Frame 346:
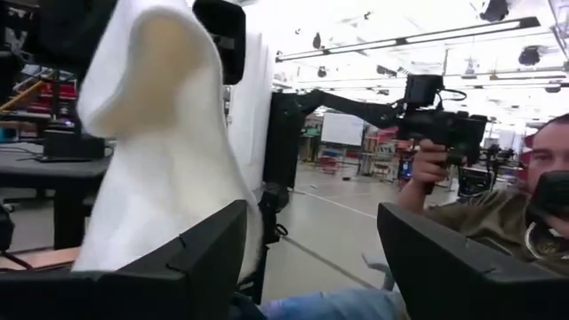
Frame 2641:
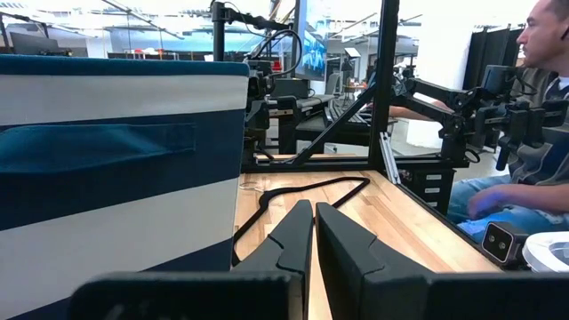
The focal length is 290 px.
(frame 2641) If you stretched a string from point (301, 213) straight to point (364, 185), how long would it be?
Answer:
521 millimetres
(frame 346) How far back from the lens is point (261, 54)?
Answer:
3753 millimetres
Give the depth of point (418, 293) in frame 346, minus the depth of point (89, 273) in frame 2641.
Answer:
-66 millimetres
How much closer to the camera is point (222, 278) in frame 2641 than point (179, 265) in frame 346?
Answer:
25 millimetres
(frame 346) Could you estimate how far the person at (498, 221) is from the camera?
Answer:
745 millimetres
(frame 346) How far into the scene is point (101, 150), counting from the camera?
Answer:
1007 millimetres
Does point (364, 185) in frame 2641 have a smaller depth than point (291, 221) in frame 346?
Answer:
yep
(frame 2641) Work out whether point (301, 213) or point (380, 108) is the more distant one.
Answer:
point (380, 108)
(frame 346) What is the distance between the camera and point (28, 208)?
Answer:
2679 millimetres
